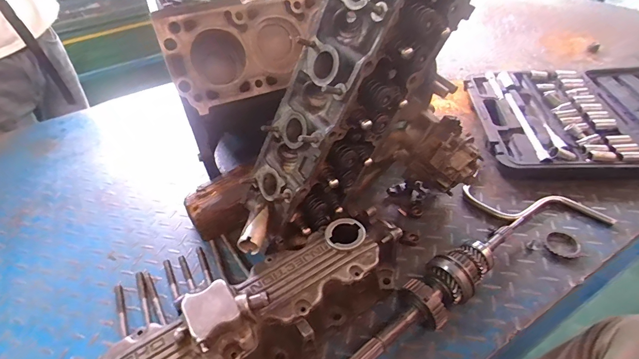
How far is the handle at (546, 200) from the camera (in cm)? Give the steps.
Endpoints: (468, 202), (612, 218)
Real size ≈ 25.9 cm
Size in the image = √((612 − 468)² + (218 − 202)²) = 145 px
Focal length ≈ 340 px
Depth = focal length × real size / size in the image = 340 × 25.9 / 145 = 60.7 cm
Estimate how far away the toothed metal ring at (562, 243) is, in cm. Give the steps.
Endpoints: (545, 239), (581, 251)
Real size ≈ 6.0 cm
Size in the image = √((581 − 545)² + (251 − 239)²) = 38 px
Depth = focal length × real size / size in the image = 340 × 6.0 / 38 = 53.7 cm
